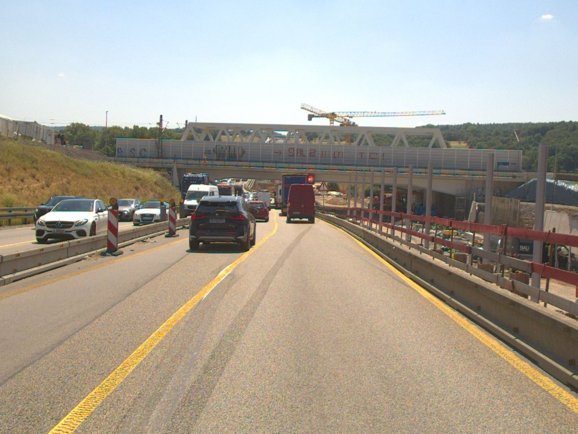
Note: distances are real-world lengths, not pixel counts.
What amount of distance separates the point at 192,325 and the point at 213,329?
0.29 metres

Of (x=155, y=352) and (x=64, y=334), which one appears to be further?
(x=64, y=334)

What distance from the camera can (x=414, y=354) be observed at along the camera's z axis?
6.76 m

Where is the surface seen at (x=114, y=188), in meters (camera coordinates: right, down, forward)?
(-18.66, -2.92, 72.18)

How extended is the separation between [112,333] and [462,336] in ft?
13.1

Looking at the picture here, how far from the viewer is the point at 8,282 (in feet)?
39.1

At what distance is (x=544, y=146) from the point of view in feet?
71.5

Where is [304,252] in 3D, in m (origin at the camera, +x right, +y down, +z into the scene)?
(0.47, 1.00, 19.61)

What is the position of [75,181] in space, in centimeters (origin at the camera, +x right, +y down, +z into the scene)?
(-1949, -311, 6149)

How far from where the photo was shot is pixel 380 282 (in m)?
12.7

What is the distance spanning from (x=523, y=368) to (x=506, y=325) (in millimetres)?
1574

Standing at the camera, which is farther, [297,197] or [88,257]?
[297,197]

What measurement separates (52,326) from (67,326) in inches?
7.3

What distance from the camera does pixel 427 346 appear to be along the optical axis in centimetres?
714

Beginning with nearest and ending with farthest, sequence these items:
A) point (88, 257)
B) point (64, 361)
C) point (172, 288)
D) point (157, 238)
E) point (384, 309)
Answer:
point (64, 361), point (384, 309), point (172, 288), point (88, 257), point (157, 238)

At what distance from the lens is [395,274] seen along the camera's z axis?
14351mm

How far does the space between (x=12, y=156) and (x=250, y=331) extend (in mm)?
51268

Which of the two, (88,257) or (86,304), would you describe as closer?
(86,304)

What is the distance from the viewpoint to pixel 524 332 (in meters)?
7.25

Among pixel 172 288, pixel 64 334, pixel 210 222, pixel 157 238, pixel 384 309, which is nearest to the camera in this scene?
pixel 64 334

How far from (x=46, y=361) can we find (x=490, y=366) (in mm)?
4144

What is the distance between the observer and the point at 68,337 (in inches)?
294

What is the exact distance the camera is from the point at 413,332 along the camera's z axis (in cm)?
804
